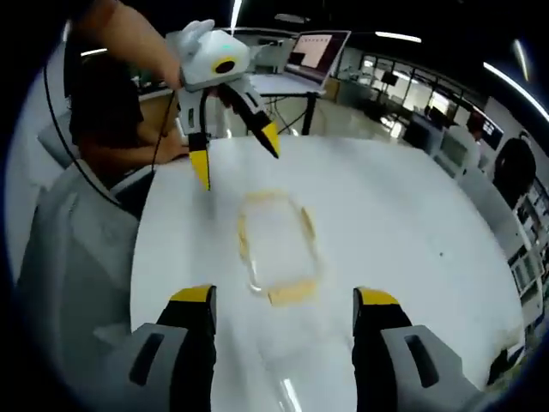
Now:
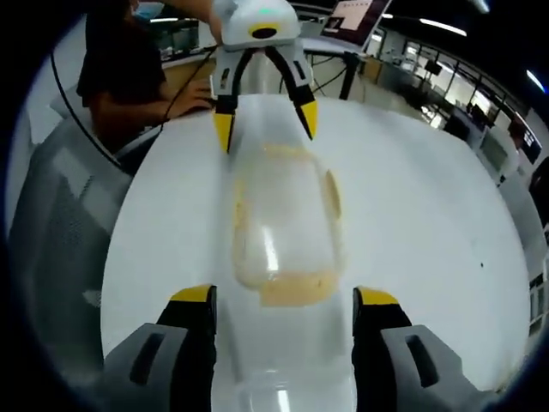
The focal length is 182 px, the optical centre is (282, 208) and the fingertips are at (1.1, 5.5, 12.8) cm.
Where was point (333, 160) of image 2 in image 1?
[302, 191]
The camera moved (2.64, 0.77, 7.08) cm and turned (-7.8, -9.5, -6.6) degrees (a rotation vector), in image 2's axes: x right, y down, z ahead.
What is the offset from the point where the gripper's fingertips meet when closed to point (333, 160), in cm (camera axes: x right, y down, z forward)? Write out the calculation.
In image 1: (302, 191)
Lens distortion: too large to triangulate
Depth by eye: about 25.8 cm
Right of the camera: about 7.6 cm
Down from the camera: about -7.3 cm
From the fingertips = (right, down, depth) - fingertips = (7.6, -7.3, 25.8) - (1.1, 5.5, 12.8) = (6.5, -12.8, 13.0) cm
Between the fingers? no
